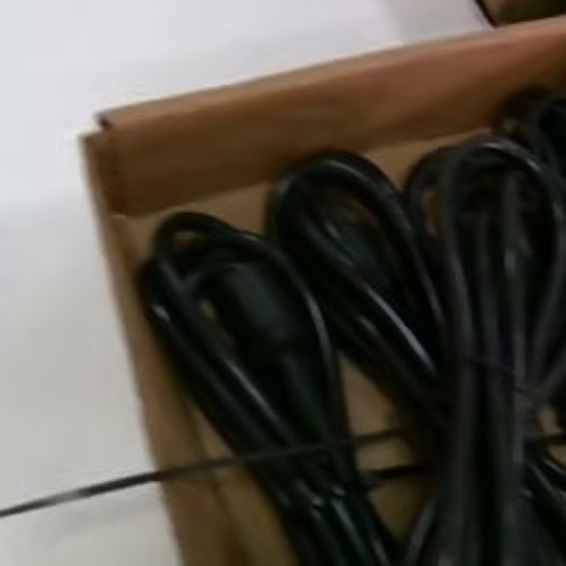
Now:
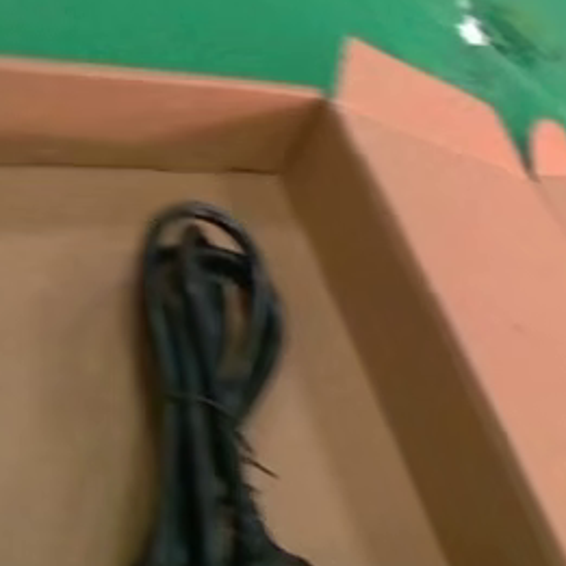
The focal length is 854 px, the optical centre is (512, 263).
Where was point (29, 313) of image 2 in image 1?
out of view
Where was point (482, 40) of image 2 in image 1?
out of view
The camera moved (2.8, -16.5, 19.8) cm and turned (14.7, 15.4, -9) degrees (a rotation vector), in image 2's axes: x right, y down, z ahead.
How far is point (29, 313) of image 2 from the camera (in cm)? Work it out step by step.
Match in image 1: out of view, so can't triangulate
Depth by eye: about 29.2 cm
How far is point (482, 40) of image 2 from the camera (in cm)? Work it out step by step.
Match in image 1: out of view, so can't triangulate
Depth by eye: about 59.2 cm
